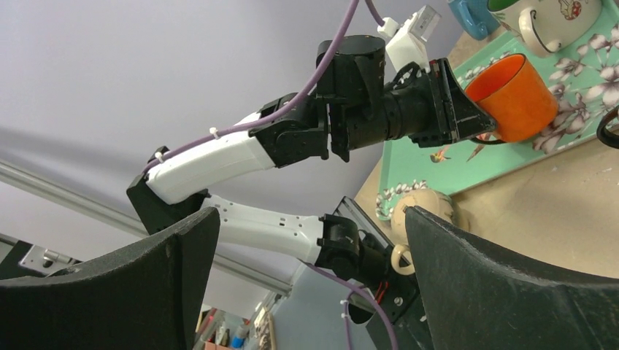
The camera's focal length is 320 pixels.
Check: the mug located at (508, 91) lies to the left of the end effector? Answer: No
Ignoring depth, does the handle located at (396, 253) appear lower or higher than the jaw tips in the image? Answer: Lower
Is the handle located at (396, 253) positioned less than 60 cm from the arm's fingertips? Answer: Yes
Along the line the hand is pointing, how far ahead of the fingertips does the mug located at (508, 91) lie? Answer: 23.9 cm
